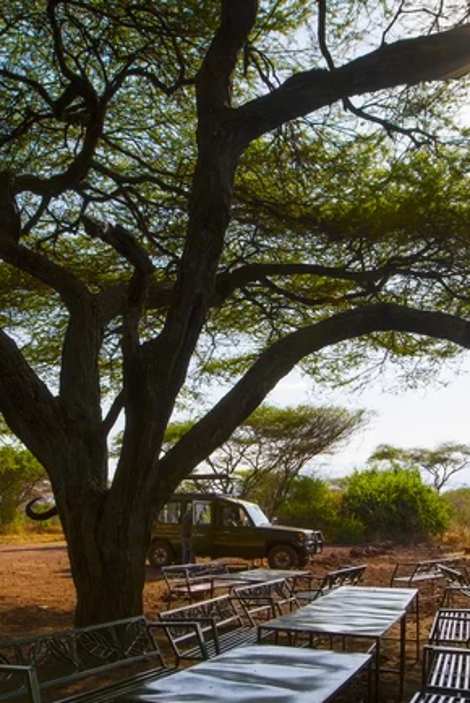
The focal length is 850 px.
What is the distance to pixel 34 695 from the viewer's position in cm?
397

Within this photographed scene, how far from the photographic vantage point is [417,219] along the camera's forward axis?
32.7 feet

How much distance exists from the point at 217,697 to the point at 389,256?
826 centimetres

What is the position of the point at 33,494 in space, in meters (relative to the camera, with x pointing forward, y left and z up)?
(37.98, 9.02, -6.42)

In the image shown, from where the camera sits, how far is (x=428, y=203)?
32.5ft

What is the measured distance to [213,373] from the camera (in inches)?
660

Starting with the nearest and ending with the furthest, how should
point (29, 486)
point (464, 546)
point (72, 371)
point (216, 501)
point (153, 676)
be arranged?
point (153, 676) < point (72, 371) < point (216, 501) < point (464, 546) < point (29, 486)

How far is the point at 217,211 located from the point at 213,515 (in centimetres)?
1102

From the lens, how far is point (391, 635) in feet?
31.7

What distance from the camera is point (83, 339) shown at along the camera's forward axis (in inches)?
341

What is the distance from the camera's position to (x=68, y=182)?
9.07 m

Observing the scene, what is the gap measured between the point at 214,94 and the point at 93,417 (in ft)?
10.8

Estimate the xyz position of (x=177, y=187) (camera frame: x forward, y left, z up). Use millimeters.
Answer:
(10974, 734, 2100)

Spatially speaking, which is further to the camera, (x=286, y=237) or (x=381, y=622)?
(x=286, y=237)

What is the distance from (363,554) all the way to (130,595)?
13161 mm

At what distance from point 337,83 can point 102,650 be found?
537cm

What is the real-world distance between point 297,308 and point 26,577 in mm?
7511

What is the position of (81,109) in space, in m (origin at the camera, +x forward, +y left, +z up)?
(9.90, 1.75, 2.78)

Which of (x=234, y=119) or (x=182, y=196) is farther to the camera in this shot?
(x=182, y=196)

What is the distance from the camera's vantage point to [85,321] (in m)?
8.65

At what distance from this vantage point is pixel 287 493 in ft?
99.1

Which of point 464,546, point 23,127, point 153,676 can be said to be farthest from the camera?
point 464,546
